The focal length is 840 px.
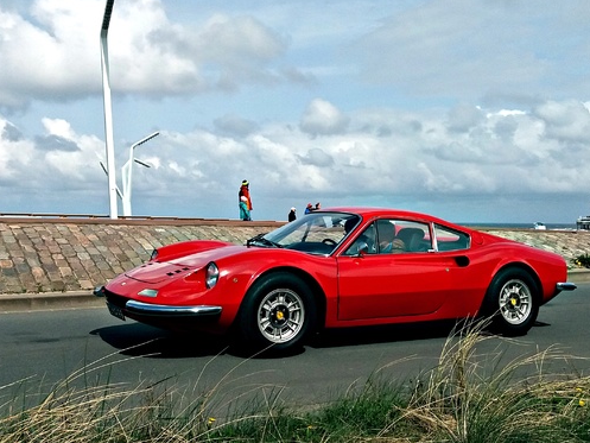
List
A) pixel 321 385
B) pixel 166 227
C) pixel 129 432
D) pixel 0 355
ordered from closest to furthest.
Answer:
1. pixel 129 432
2. pixel 321 385
3. pixel 0 355
4. pixel 166 227

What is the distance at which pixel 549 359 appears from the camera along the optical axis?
22.3 feet

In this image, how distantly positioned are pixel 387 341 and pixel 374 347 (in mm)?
394

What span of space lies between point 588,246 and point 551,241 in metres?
0.91

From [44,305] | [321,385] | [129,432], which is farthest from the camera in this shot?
[44,305]

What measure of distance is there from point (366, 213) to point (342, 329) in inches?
61.4

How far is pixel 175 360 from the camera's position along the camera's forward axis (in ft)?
24.0

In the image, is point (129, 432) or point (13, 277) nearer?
point (129, 432)

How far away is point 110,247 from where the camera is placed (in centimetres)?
1497

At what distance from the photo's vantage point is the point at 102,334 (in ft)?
29.0

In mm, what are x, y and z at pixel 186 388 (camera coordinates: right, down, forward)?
(-759, 1177, 5925)

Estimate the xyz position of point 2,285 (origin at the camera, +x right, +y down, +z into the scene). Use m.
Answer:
(-4.22, 0.93, 12.22)

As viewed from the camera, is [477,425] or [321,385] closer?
[477,425]

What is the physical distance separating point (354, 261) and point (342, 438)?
380cm

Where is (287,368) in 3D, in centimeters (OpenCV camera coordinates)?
(-6, 124, 708)

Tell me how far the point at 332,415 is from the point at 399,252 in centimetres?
376

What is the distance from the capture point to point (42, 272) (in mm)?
12967

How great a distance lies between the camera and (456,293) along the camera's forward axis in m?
8.51

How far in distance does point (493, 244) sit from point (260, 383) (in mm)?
3709

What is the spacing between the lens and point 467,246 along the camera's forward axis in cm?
885

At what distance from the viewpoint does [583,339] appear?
8.91 m

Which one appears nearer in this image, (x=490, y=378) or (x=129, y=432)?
(x=129, y=432)

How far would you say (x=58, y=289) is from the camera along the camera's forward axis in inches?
490
